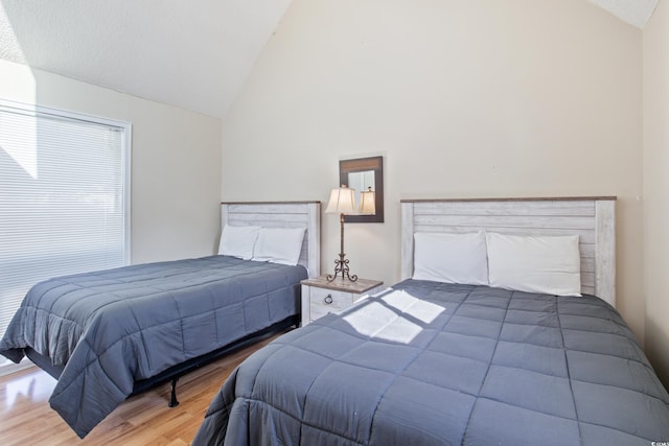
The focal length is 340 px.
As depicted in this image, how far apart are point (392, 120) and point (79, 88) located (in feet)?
9.06

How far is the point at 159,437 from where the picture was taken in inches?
73.1

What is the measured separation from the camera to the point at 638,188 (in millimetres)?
2125

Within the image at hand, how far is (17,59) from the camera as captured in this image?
2652 millimetres

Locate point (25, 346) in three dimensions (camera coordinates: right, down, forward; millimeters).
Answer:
(-2050, 819, 2287)

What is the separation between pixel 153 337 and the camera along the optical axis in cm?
201

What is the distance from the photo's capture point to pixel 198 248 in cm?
404

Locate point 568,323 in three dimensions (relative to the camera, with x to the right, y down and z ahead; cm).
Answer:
(107, 46, 157)

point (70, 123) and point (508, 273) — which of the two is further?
point (70, 123)

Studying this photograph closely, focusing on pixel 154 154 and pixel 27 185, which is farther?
pixel 154 154

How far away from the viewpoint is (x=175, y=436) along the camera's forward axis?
1867mm

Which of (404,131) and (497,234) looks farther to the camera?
(404,131)

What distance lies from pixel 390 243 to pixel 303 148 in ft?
4.46

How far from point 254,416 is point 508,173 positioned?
2273mm

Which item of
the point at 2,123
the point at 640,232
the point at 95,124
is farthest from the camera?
the point at 95,124

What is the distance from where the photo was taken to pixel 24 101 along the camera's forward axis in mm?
2719

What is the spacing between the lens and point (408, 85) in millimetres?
2918

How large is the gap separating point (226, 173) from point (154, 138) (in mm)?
910

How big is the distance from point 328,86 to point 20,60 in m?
2.48

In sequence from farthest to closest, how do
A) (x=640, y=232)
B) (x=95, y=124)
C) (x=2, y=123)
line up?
(x=95, y=124), (x=2, y=123), (x=640, y=232)

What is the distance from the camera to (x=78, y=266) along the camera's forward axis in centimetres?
311

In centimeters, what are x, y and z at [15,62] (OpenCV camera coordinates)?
(-247, -124, 266)

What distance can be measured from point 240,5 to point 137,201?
216cm
